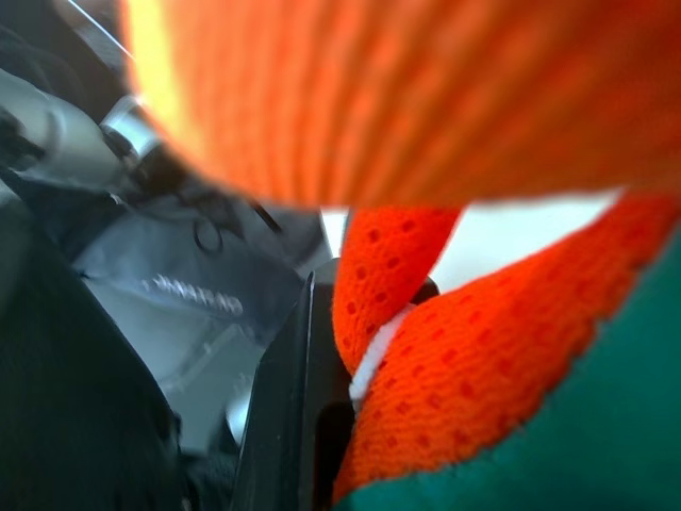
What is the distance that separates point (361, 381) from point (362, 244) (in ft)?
0.063

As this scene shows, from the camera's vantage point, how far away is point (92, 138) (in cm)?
34.3

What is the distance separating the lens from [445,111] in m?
0.049

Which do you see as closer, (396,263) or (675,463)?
(675,463)

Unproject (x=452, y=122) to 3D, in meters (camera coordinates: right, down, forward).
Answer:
(0.014, -0.016, 0.050)

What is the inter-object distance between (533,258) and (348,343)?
2.8 cm

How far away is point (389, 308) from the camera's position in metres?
0.060

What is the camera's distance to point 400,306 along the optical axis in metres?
0.061

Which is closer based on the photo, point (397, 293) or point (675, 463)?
point (675, 463)

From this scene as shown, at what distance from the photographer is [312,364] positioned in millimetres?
60

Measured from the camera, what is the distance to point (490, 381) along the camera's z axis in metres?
0.049

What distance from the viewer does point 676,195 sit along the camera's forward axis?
43 millimetres

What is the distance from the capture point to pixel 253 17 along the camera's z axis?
0.157ft

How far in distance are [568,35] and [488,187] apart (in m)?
0.019

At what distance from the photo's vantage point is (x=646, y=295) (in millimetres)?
41

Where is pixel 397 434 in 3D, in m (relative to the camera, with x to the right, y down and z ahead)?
(0.008, 0.022, 0.052)

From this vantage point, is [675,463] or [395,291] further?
[395,291]

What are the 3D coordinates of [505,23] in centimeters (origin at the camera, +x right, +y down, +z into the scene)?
(1.8, -2.5, 4.4)

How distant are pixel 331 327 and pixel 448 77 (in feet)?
0.126

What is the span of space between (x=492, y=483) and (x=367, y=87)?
4.8 cm
